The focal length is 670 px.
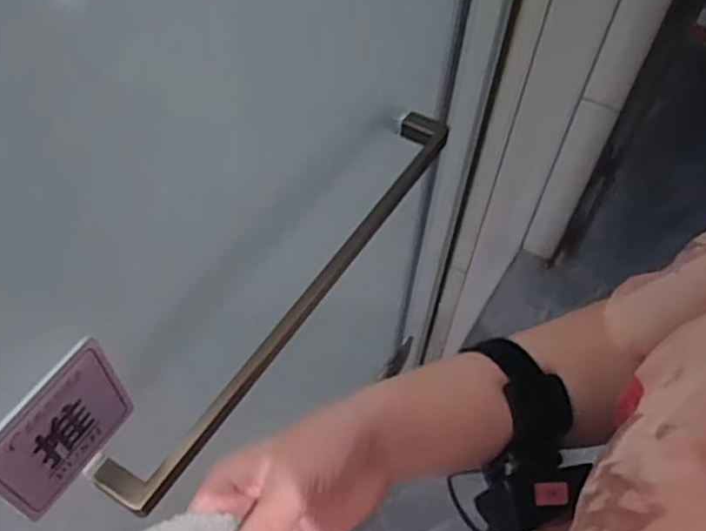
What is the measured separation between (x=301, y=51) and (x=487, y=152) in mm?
342

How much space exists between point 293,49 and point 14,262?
1.516 ft

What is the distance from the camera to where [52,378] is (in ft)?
1.197

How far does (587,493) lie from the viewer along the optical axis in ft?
0.879

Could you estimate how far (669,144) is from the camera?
67.91 inches

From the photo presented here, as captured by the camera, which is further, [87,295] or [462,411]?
[87,295]

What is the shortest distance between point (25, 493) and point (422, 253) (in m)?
0.873

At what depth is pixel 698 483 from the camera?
23.0cm

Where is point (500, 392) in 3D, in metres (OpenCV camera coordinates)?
(0.080, 0.070, 0.376)

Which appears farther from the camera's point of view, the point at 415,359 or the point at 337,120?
the point at 415,359

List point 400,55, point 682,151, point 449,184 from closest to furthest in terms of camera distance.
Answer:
point 400,55
point 449,184
point 682,151

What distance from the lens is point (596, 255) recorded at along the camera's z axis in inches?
72.67

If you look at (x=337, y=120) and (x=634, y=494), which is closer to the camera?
(x=634, y=494)

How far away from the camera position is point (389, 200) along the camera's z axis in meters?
0.630

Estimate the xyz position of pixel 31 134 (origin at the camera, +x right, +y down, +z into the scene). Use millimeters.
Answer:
(-385, -156, 787)

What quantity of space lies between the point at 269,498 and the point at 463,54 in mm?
783

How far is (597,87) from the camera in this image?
4.929 ft

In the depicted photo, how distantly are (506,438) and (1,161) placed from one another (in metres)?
0.683

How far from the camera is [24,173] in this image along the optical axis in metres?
0.804

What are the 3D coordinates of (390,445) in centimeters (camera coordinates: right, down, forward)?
(1.9, 9.4, 34.9)

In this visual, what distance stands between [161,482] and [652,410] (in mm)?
323

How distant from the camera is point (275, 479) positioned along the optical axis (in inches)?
12.18

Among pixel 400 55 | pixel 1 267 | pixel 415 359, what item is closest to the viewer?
pixel 1 267
